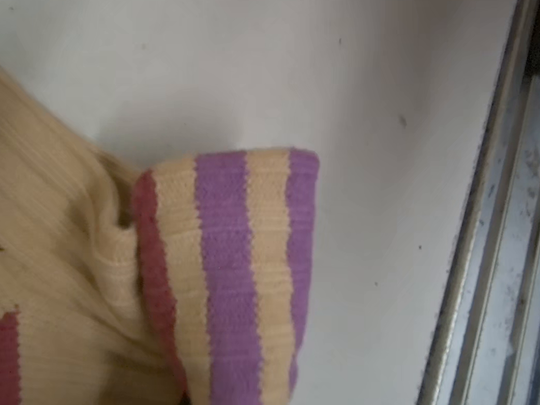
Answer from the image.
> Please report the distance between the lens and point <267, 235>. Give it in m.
0.08 metres.
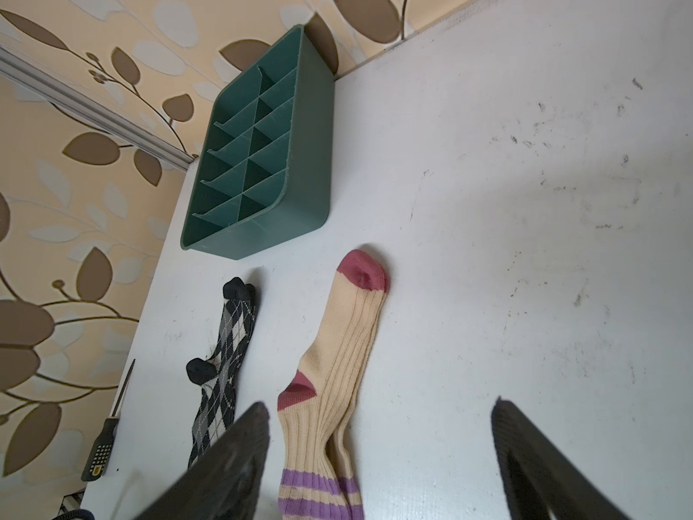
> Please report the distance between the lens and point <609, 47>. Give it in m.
0.23 metres.
